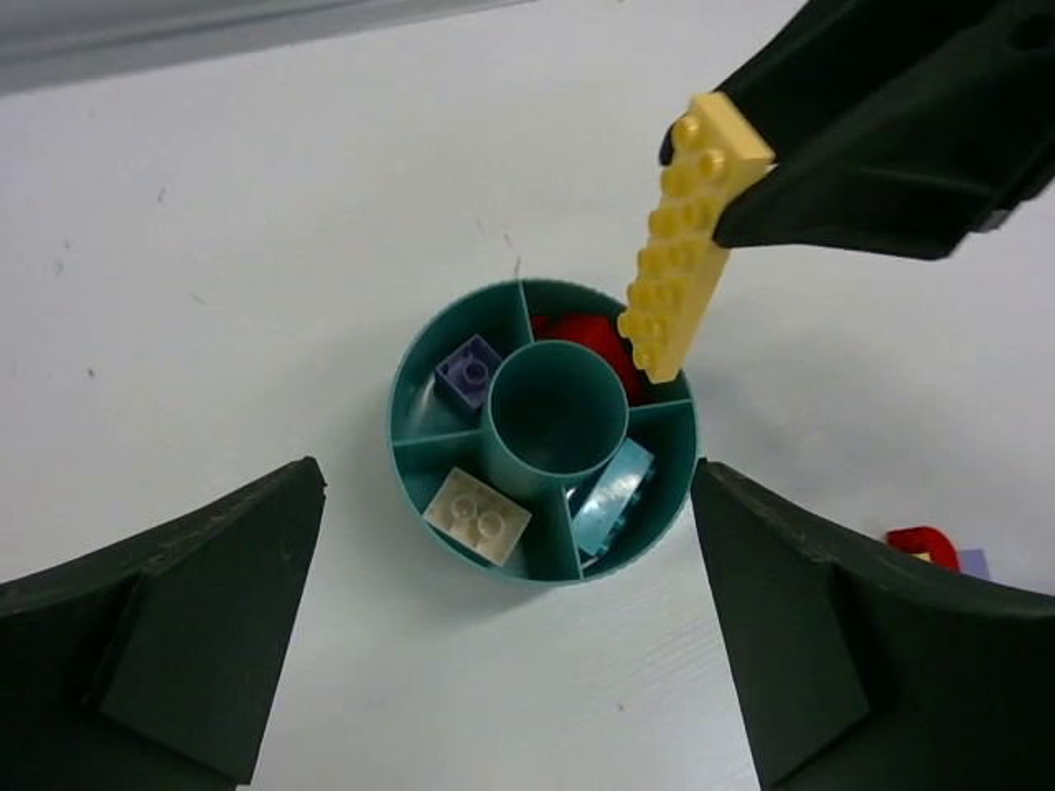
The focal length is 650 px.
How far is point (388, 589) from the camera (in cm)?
35.5
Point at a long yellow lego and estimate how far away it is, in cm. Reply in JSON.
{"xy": [719, 155], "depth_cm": 17.2}
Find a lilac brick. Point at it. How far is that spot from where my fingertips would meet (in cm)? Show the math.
Where the fingertips would meet: pixel (504, 476), depth ≈ 14.9 cm
Lilac brick: pixel (467, 371), depth ≈ 35.6 cm
Ahead = object depth - fingertip depth = 35.6 - 14.9 = 20.7 cm
Right of the fingertips ≈ -3.0 cm
Down from the fingertips ≈ -3.2 cm
Straight-line distance = √(ahead² + right² + down²) = √(20.7² + (-3.0)² + (-3.2)²) = 21.2 cm
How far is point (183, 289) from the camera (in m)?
0.388
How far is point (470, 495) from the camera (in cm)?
32.8
